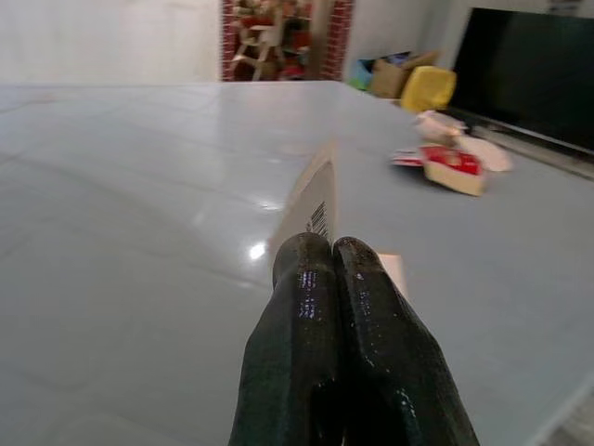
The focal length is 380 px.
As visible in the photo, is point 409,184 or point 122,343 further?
point 409,184

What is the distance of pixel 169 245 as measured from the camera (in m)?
0.302

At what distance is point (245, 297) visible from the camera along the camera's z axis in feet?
0.851

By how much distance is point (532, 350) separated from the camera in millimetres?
245

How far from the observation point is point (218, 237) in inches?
12.58

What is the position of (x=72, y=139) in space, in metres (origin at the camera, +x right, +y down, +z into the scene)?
(-0.279, -0.102, 0.464)

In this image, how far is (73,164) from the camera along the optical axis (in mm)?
405

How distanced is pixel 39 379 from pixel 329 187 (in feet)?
0.605

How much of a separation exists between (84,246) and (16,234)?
0.184 feet

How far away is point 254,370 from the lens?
0.061 metres

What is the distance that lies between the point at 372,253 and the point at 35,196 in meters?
0.365

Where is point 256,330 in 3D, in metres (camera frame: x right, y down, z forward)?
(-0.008, 0.020, 0.069)

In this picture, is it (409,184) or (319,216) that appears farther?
(409,184)

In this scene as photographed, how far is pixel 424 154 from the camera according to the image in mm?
492

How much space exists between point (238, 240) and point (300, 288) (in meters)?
0.255

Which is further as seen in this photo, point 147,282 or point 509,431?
point 147,282

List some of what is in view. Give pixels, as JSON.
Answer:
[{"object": "card", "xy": [316, 198]}]

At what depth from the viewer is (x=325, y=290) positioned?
7.0cm
